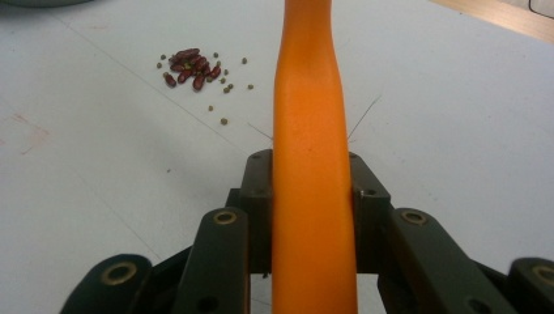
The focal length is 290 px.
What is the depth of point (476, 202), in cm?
20.1
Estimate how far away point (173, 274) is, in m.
0.07
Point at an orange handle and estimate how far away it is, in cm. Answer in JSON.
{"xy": [314, 255], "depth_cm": 7.5}
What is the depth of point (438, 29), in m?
0.31
